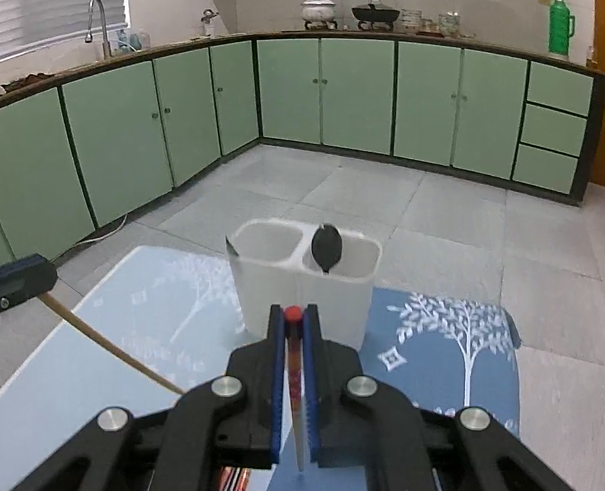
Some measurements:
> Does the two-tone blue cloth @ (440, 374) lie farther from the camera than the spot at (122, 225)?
no
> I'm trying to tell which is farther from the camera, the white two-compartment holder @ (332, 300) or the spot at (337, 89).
The spot at (337, 89).
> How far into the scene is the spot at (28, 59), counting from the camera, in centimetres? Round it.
129 centimetres from the camera.
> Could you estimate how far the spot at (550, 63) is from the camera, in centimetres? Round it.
It's roughly 133 centimetres from the lens.
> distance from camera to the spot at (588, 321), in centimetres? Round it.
Roughly 99 centimetres.
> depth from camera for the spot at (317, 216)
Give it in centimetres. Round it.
It's about 163 centimetres away.
